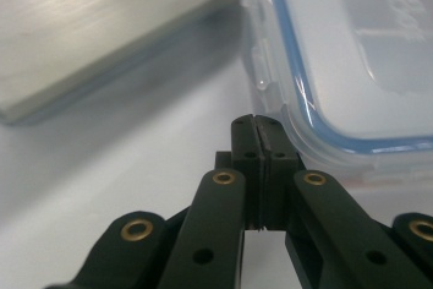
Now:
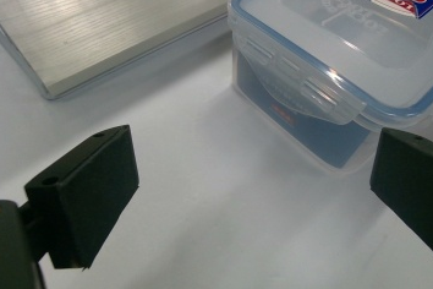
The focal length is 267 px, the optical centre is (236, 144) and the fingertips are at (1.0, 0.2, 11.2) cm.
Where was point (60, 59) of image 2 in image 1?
[19, 62]
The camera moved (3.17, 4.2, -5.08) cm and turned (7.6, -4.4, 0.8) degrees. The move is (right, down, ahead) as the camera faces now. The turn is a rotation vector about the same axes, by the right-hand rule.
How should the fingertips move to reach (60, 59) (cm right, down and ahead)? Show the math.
Same point in image 1: (19, 62)
Lens distortion: small
Corrected for the turn = (19, 62) rotated by (-7.6, 4.4, -0.8) degrees = (56, 105)
Parallax in y = 105 − 59 = 46 px
Pixels from centre = 105 − 144 = -39 px
Depth = (focal length × move down − pixels from centre × move ahead) / parallax = (267 × 4.2 − (-39) × (-5.08)) / 46 = (1121.4 − 198.12) / 46 = 923.28 / 46 = 20.1 cm
Right of the camera ≈ -13.4 cm
Down from the camera ≈ -6.5 cm
From the fingertips = (right, down, depth) − fingertips = (-13.4, -6.5, 20.1) − (1.0, 0.2, 11.2) = (-14.4, -6.7, 8.9) cm
Would the fingertips close on that exact spot? no
